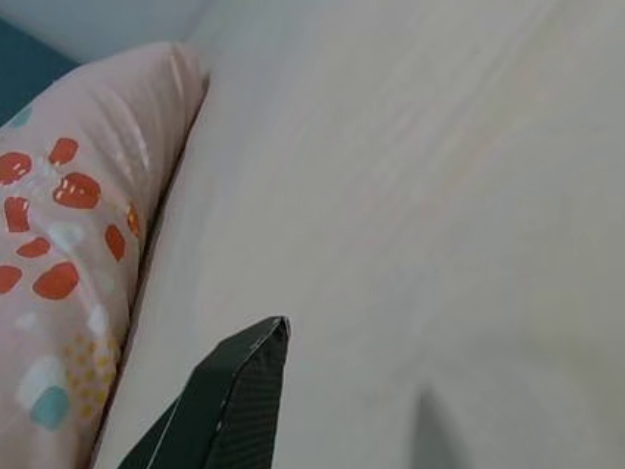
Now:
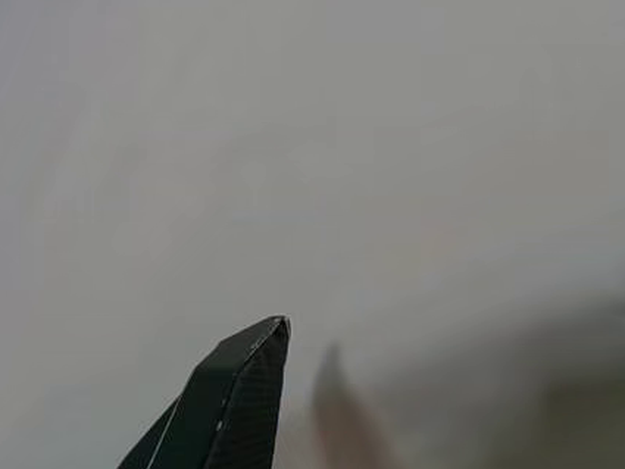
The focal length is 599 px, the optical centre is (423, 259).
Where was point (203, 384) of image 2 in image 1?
on the gripper
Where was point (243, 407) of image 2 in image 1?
on the gripper
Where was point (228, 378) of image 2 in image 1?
on the gripper
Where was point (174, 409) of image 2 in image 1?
on the gripper
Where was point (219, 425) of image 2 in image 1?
on the gripper
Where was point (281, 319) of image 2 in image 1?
on the gripper
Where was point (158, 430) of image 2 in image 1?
on the gripper
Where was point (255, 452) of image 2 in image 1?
on the gripper
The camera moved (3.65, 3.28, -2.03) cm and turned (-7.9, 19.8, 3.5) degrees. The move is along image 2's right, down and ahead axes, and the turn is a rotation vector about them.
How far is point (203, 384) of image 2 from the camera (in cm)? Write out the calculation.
Match in image 1: it moves with the camera, so can't triangulate
Depth by eye ≈ 8.3 cm
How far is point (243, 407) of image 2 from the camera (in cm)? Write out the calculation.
Match in image 1: it moves with the camera, so can't triangulate
Depth by eye ≈ 8.3 cm
